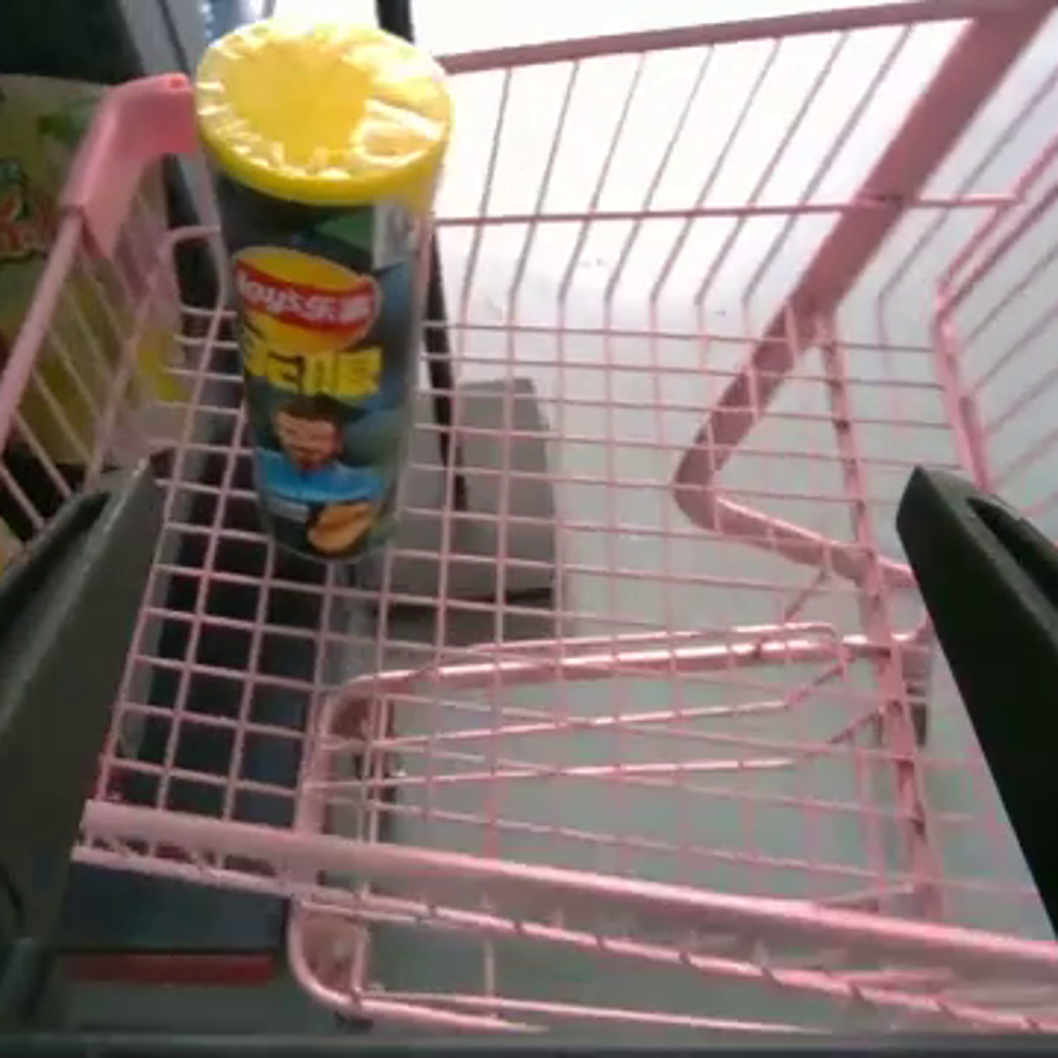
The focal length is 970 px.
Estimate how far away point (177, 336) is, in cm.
52.0
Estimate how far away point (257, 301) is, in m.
0.29
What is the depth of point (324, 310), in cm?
28.9
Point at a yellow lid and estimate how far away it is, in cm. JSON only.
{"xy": [321, 98], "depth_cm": 25.9}
